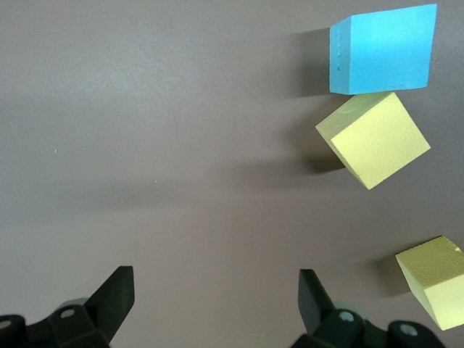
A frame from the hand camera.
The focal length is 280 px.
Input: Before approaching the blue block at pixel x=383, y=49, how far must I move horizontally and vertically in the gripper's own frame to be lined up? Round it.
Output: The gripper should go 0.12 meters right and 0.15 meters up.
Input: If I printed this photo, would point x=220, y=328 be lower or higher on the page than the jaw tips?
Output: Point x=220, y=328 is lower in the photo.
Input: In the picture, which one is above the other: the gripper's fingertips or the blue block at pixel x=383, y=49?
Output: In the picture, the blue block at pixel x=383, y=49 is above the gripper's fingertips.
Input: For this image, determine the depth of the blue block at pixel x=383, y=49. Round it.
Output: Its depth is about 0.21 meters.
